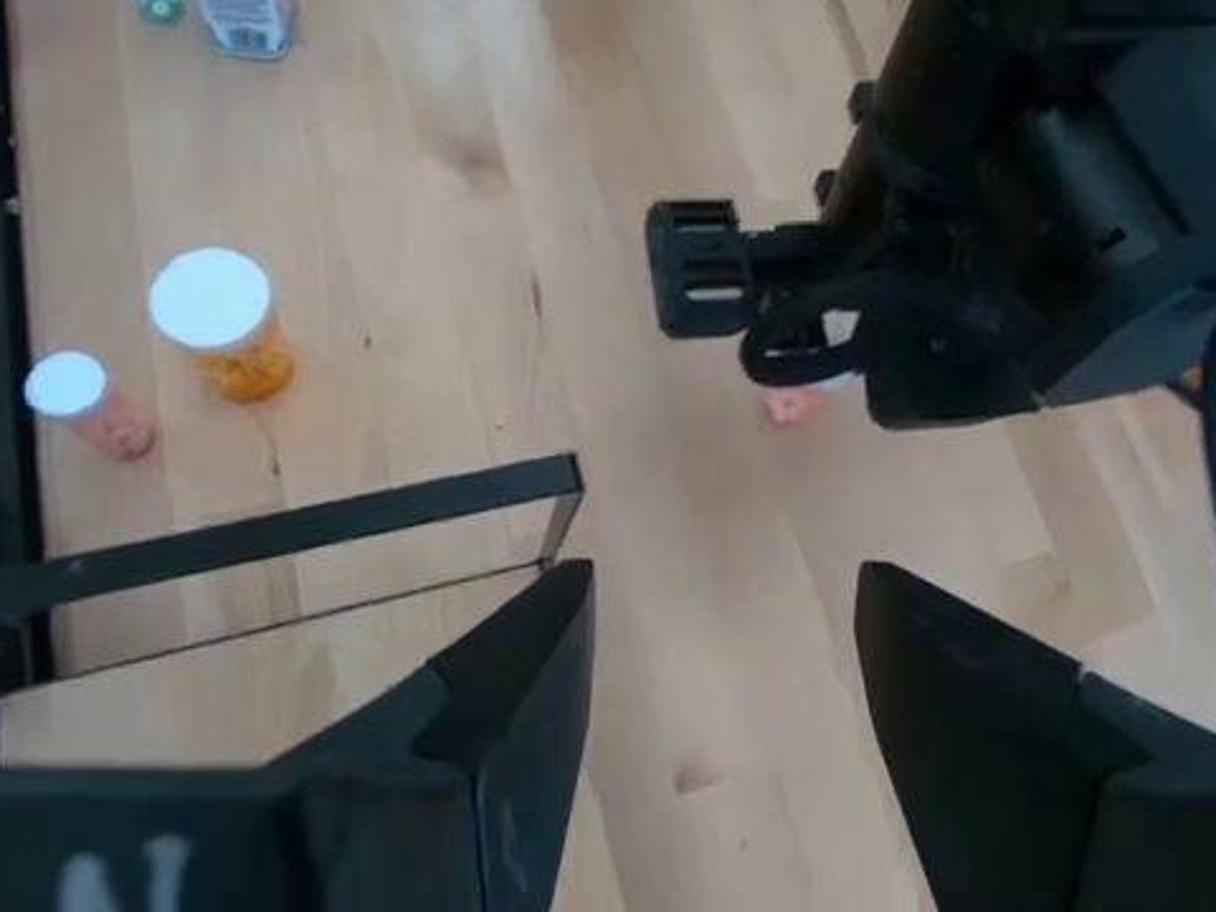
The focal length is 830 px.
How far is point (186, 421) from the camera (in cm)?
38.1
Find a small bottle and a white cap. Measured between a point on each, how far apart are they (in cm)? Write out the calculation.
Small bottle: pixel (74, 396), depth ≈ 31.5 cm
White cap: pixel (214, 290), depth ≈ 33.4 cm
Gap in the image plane ≈ 6.3 cm
Depth gap = 33.4 − 31.5 = 1.9 cm
Straight-line distance = √(gap in the image plane² + depth gap²) = √(6.3² + 1.9²) = 6.6 cm
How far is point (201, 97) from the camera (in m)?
0.44
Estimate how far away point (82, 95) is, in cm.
42.5
